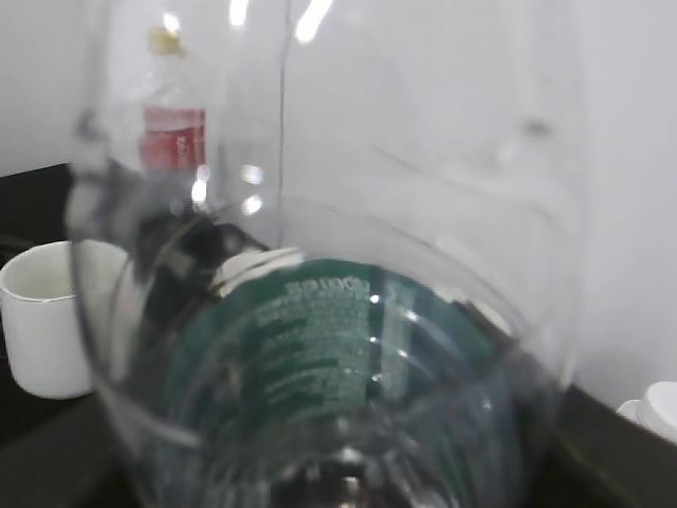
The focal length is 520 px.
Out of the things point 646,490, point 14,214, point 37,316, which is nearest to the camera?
point 646,490

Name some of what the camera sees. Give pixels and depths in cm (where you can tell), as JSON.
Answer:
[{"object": "white cup", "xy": [42, 329], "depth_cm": 35.3}, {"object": "bottle", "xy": [339, 350]}]

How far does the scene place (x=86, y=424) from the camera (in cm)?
7.5

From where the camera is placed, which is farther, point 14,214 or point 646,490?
point 14,214

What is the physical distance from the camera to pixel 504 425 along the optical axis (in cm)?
8.0

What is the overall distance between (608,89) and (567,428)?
0.325 metres

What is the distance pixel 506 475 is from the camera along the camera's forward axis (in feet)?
0.260

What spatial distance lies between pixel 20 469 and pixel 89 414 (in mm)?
15

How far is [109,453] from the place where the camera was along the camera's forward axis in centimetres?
6.7

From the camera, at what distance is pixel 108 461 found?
0.213 ft

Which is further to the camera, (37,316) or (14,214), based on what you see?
(14,214)

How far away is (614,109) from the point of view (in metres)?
0.338

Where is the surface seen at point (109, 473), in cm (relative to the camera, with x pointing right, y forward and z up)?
(-2.8, 6.4, -2.9)

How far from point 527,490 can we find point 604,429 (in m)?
0.013

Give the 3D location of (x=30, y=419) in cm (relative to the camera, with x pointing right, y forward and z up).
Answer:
(-20.5, 34.5, -12.2)

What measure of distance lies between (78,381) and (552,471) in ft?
1.237

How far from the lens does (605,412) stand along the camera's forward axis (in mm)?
74

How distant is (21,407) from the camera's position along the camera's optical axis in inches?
13.89
